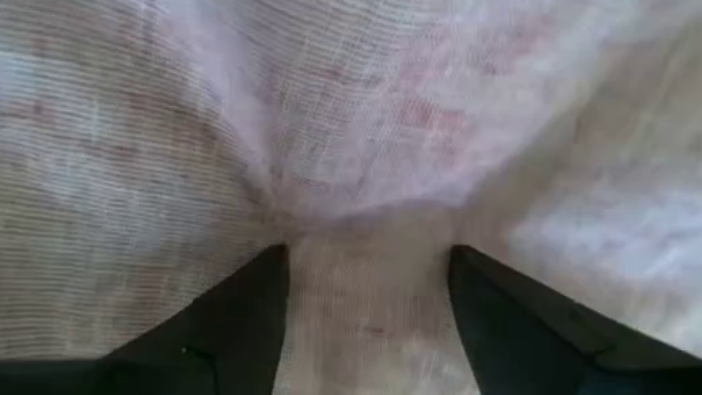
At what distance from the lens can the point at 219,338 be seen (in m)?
0.061

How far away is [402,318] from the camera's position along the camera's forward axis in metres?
0.110

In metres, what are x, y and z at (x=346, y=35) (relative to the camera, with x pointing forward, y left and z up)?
(0.088, 0.001, 0.033)

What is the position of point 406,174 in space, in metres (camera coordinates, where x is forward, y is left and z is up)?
(0.104, -0.013, 0.005)

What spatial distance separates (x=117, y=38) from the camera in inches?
3.12

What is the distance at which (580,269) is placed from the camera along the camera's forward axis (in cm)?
11.7

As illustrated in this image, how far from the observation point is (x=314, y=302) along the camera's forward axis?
0.105 m

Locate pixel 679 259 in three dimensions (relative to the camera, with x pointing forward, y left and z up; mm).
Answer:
(120, -88, -17)

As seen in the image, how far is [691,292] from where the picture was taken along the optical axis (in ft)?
0.407

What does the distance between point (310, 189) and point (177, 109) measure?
33mm

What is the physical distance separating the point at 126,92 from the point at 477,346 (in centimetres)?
9.1

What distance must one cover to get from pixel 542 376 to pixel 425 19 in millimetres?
70

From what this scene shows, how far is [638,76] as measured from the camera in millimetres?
107

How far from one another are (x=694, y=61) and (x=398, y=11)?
0.073 meters

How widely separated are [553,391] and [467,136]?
0.055 metres

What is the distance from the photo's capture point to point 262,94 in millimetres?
92

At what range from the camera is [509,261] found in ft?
0.372

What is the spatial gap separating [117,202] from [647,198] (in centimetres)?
12.5
